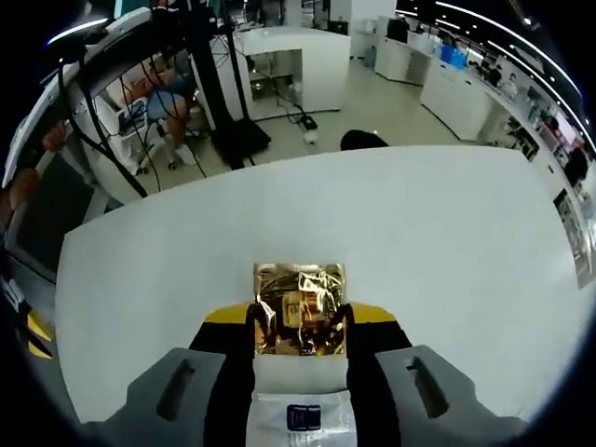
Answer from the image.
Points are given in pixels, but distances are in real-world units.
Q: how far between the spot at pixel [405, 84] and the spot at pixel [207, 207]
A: 3.684 metres
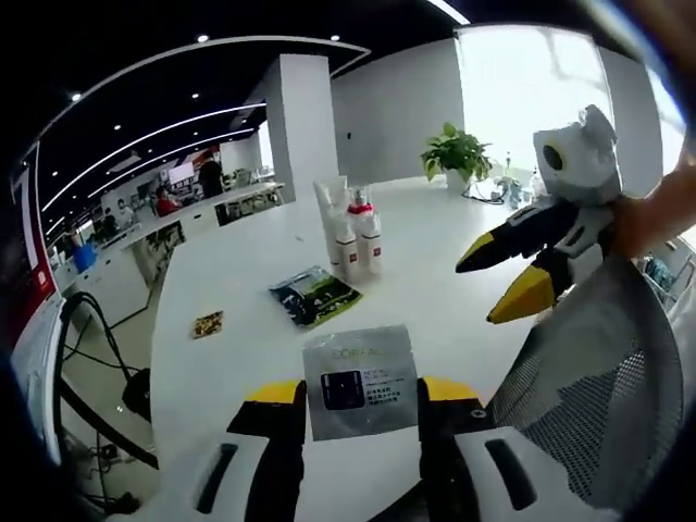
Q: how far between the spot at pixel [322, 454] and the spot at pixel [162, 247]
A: 3.887 metres
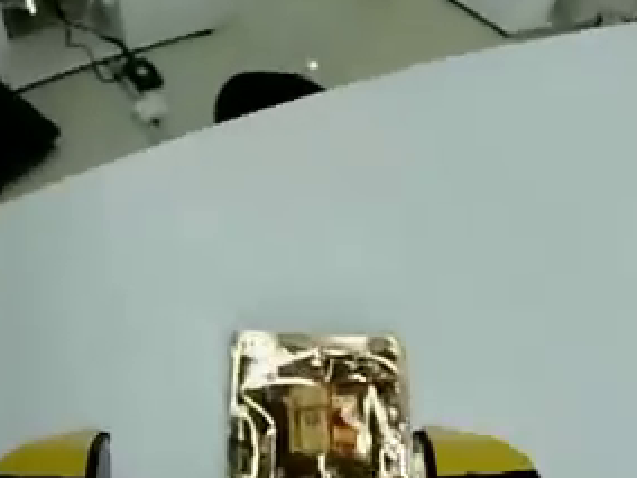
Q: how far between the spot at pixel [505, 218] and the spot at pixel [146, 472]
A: 0.193 metres
